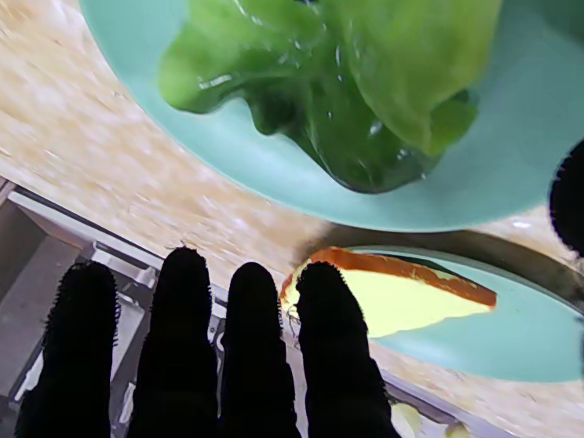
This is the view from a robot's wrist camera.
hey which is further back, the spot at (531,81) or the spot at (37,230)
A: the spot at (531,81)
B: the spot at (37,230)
B

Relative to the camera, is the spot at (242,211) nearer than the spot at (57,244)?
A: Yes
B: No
A

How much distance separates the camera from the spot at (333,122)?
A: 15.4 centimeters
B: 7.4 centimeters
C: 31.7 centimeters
A

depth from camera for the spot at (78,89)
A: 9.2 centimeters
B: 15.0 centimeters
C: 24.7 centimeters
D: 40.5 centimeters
C

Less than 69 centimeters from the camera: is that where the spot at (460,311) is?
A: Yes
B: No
A

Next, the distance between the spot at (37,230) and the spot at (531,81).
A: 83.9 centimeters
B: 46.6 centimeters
B

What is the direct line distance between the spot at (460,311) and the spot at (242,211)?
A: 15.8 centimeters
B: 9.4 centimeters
A

